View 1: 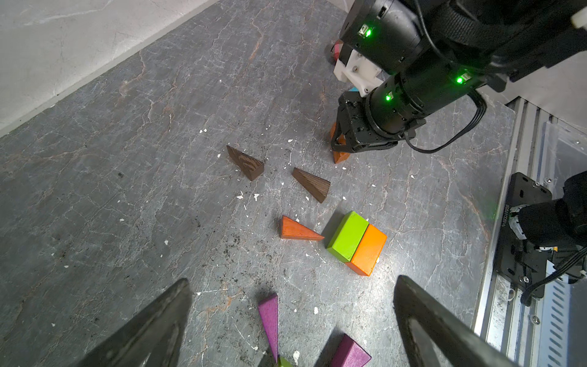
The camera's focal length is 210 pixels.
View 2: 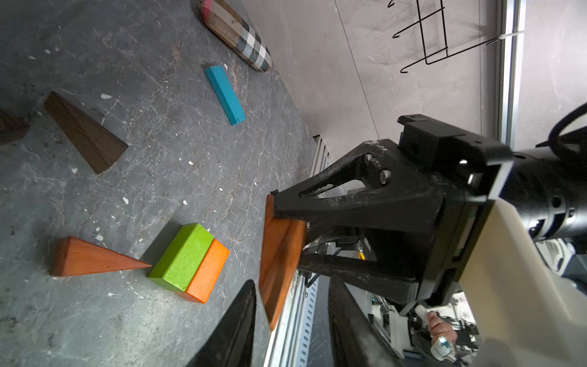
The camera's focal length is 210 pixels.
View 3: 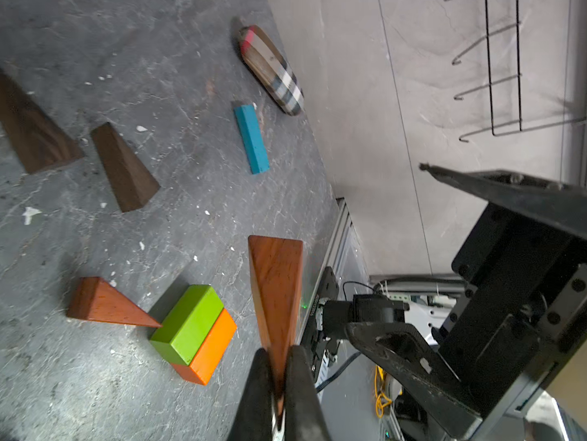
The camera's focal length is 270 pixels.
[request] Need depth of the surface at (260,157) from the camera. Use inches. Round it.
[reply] 15 inches
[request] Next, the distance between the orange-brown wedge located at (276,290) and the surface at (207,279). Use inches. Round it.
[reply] 9 inches
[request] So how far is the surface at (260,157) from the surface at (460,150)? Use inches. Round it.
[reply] 17 inches
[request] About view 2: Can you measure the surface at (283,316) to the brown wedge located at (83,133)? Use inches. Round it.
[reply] 15 inches
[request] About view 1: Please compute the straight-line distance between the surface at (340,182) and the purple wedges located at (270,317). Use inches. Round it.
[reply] 8 inches
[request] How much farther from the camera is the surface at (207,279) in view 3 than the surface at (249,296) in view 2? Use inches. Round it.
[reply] 9 inches
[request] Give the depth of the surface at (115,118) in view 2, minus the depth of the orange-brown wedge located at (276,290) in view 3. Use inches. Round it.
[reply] 5 inches
